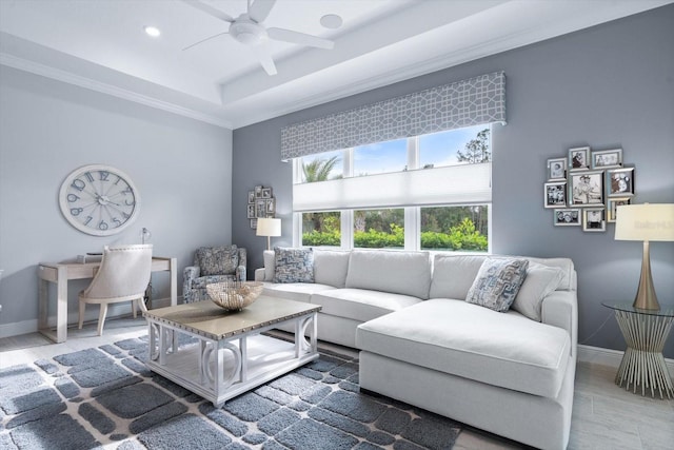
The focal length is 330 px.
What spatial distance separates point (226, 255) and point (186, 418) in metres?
3.10

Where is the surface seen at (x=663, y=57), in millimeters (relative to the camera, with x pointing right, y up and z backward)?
(2427, 1243, -2486)

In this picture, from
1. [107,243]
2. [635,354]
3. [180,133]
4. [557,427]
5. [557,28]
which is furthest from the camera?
[180,133]

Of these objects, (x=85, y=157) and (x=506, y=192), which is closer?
(x=506, y=192)

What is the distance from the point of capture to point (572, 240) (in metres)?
2.81

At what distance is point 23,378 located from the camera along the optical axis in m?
2.39

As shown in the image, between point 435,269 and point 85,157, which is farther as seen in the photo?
point 85,157

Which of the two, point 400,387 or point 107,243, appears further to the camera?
point 107,243

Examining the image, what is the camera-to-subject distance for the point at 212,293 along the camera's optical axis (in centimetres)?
240

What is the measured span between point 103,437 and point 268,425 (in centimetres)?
82

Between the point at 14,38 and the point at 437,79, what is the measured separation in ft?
13.1

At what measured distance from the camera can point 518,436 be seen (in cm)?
161

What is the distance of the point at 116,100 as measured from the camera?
416 cm

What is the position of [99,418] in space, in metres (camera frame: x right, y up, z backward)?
(-1.33, -1.09, -1.88)

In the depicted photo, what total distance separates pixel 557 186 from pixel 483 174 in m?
0.64

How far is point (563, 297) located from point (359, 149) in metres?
2.77

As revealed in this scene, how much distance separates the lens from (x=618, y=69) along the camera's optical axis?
8.65 feet

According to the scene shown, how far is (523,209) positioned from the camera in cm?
304

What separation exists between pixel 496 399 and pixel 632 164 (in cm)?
218

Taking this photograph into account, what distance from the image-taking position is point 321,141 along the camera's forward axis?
14.3 ft

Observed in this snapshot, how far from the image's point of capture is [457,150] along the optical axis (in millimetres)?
3504

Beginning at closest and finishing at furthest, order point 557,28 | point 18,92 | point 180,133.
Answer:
1. point 557,28
2. point 18,92
3. point 180,133

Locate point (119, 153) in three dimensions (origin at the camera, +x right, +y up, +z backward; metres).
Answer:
(-2.73, 0.90, -4.21)
